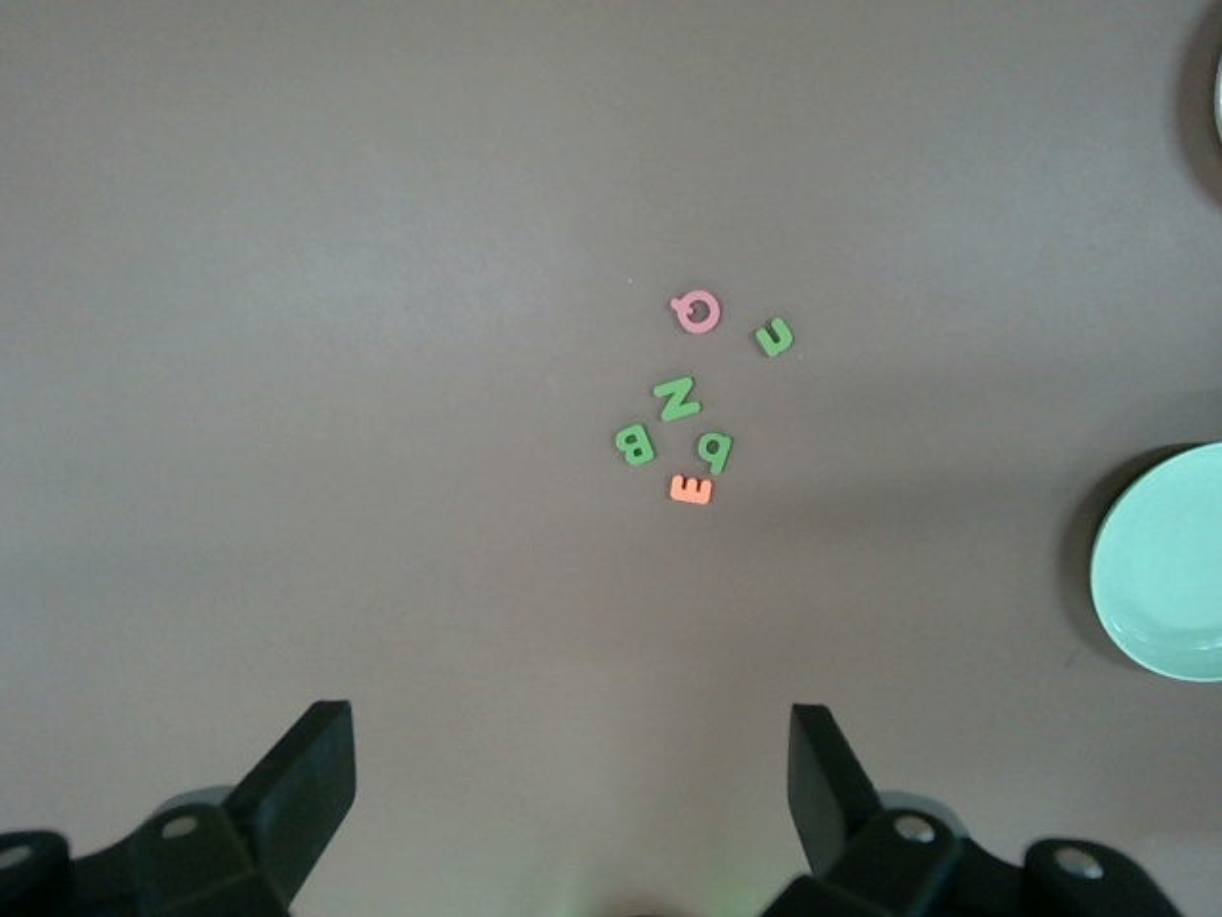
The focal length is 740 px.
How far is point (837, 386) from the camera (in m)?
0.592
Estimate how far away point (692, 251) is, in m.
0.578
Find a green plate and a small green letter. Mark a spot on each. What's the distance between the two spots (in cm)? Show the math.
Green plate: at (1156, 562), depth ≈ 60.2 cm
Small green letter: at (634, 444), depth ≈ 60.5 cm
Difference across the image ≈ 43.9 cm
Depth difference = 60.5 − 60.2 = 0.3 cm
Straight-line distance = √(difference across the image² + depth difference²) = √(43.9² + 0.3²) = 43.9 cm
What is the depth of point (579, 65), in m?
0.556
